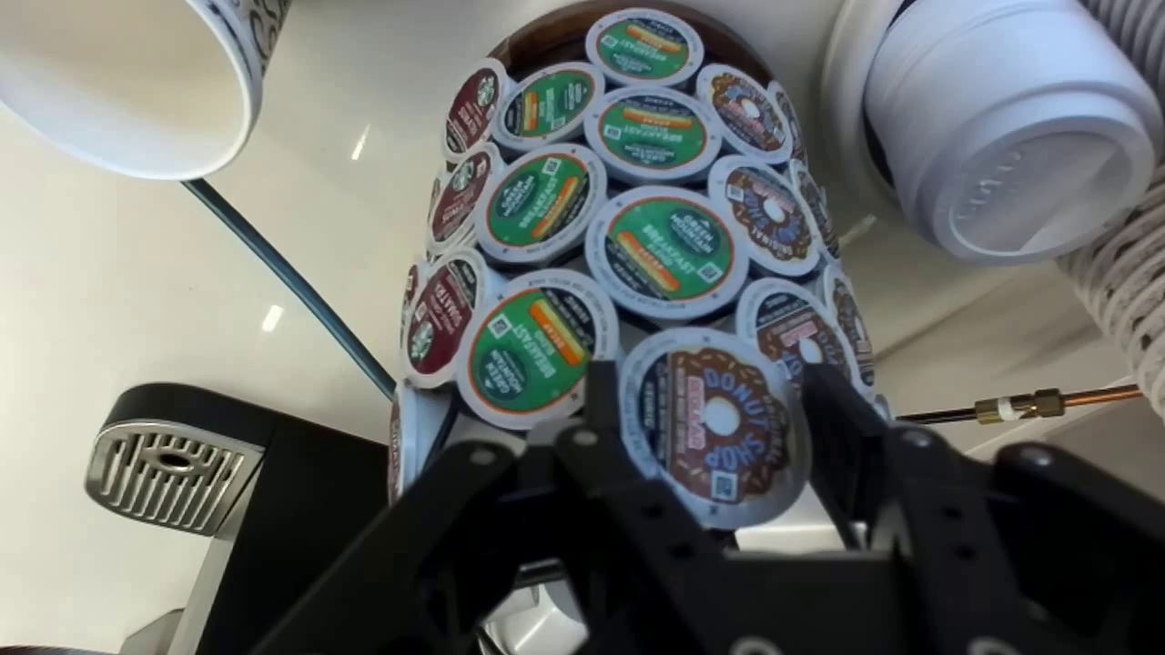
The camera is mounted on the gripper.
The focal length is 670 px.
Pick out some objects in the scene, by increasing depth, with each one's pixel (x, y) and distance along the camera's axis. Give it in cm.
1. white plastic cup lid: [704, 413]; 17.8 cm
2. white plastic cup lid: [522, 359]; 20.2 cm
3. white plastic cup lid: [788, 324]; 20.9 cm
4. white plastic cup lid: [663, 253]; 21.7 cm
5. white plastic cup lid: [785, 239]; 23.5 cm
6. white plastic cup lid: [544, 204]; 23.7 cm
7. white paper cup: [153, 89]; 25.9 cm
8. white plastic cup lid: [751, 121]; 27.3 cm
9. white plastic cup lid: [552, 104]; 27.5 cm
10. white plastic cup lid: [642, 46]; 28.6 cm

